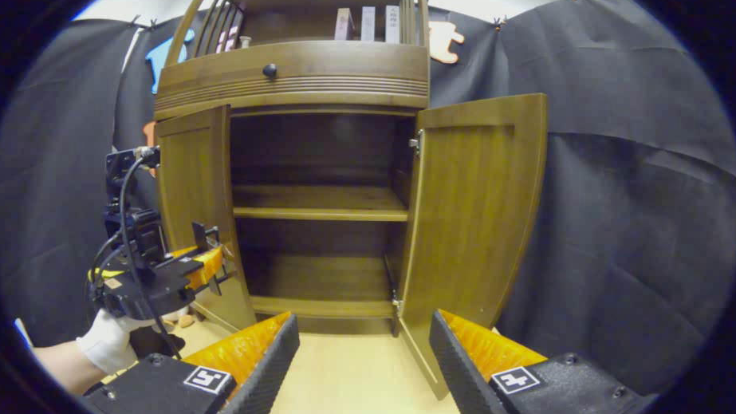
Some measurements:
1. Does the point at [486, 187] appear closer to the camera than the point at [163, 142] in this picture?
Yes
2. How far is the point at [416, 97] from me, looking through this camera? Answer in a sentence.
The range from the camera to the point at [416, 97] is 38.4 cm.
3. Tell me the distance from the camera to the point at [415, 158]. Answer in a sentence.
The distance from the camera to the point at [415, 158] is 42.2 cm.
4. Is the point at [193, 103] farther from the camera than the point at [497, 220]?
Yes
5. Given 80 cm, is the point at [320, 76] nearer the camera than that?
Yes
